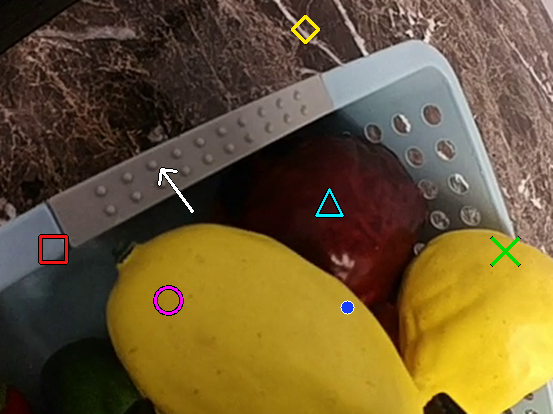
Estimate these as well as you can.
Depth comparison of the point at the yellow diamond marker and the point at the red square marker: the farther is the point at the yellow diamond marker.
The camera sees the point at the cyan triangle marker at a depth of fifteen centimetres.
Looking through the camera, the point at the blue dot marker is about eleven centimetres away.
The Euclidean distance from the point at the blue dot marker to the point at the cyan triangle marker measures five centimetres.
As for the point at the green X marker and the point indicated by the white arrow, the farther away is the point at the green X marker.
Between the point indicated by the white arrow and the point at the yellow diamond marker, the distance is seventeen centimetres.
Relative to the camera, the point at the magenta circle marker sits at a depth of nine centimetres.
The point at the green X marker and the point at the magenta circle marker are eleven centimetres apart.
